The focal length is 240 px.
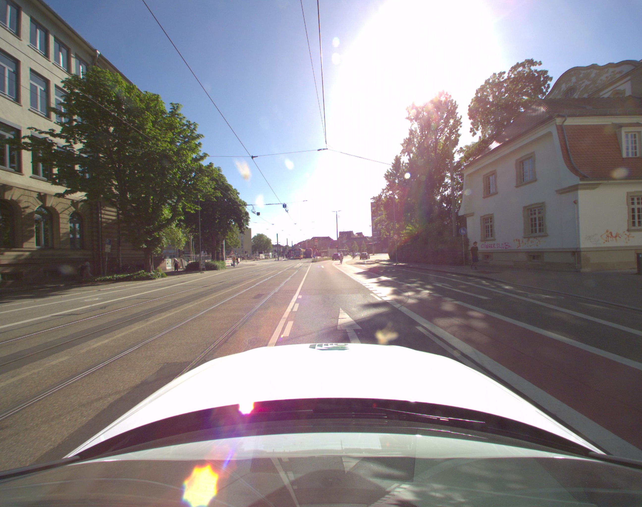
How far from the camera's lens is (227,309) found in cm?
703

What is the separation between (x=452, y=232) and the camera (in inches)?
972

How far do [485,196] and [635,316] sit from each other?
49.3 ft

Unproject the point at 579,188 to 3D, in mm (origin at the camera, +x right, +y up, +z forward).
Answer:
(12486, 3079, 11810)

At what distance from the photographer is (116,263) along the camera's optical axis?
21.6 meters

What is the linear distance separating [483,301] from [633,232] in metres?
11.9

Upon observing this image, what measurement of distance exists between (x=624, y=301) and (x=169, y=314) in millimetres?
12509

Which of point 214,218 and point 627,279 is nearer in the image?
point 627,279

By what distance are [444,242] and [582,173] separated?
11.5 meters

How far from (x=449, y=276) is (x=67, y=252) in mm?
27327

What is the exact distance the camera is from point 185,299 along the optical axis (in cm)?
896

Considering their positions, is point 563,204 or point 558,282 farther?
point 563,204

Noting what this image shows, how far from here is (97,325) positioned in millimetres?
5792

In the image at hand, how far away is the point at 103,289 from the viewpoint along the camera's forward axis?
44.8ft

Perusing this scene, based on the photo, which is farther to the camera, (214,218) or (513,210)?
(214,218)

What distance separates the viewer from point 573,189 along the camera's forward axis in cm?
1203

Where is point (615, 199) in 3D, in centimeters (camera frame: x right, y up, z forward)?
(1439, 256, 1194)

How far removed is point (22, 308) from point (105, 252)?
15.3 m

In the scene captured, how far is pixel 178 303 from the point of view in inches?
326

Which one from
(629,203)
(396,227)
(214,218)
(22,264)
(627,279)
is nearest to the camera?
(627,279)

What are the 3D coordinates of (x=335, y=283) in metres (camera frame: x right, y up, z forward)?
(0.52, -1.59, 12.20)

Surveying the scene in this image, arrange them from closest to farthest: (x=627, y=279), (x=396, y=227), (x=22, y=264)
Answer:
(x=627, y=279), (x=22, y=264), (x=396, y=227)

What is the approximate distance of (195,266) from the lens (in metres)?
29.1
